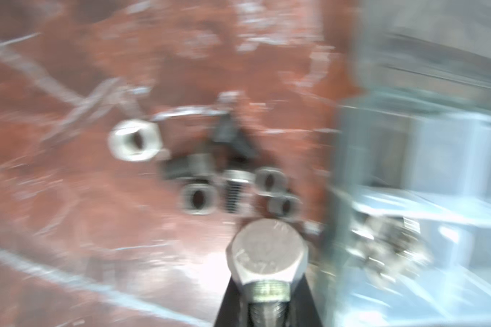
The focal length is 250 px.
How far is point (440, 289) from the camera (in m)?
0.182
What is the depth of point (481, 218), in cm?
16.5
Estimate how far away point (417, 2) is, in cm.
19.3
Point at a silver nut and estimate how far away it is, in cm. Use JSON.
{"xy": [136, 144], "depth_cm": 15.9}
